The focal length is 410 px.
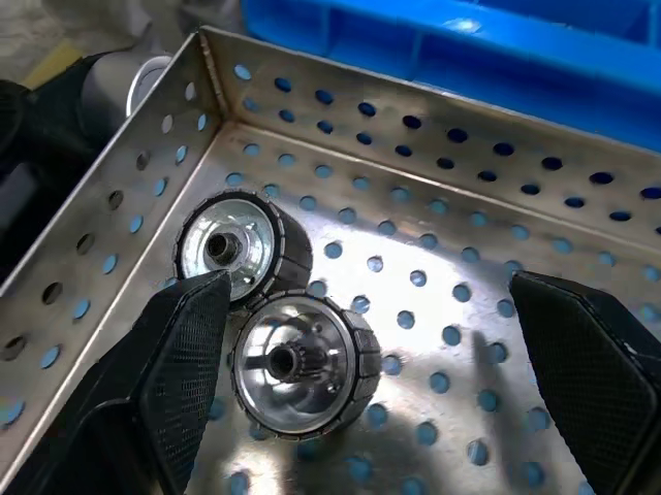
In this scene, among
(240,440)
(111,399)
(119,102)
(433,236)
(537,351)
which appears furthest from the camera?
(119,102)

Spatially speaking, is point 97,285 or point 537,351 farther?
point 97,285

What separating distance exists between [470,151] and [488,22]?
1.45 inches

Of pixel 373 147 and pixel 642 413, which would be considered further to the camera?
pixel 373 147

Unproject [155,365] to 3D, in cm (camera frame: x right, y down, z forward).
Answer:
(-2.6, 1.8, 6.3)

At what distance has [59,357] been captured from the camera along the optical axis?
0.118 meters

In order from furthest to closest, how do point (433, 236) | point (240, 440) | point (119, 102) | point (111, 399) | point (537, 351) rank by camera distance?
point (119, 102) > point (433, 236) > point (240, 440) > point (537, 351) > point (111, 399)

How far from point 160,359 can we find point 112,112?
0.248 meters

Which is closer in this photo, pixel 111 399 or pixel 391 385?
pixel 111 399

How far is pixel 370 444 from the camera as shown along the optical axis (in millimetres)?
109

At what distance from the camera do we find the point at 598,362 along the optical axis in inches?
2.68

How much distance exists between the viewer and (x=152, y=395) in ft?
0.201

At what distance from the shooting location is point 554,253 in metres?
0.132

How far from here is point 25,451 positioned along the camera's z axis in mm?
114

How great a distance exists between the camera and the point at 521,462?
105mm

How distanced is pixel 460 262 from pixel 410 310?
2.4 centimetres

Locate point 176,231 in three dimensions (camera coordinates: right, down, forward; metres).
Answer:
(-0.052, -0.006, 0.143)

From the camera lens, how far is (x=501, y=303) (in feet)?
0.409

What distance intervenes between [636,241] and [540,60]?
0.245 ft

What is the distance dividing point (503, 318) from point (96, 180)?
12.6 centimetres

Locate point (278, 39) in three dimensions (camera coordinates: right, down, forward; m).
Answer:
(-0.014, -0.062, 0.121)

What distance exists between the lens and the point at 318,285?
13.1 centimetres
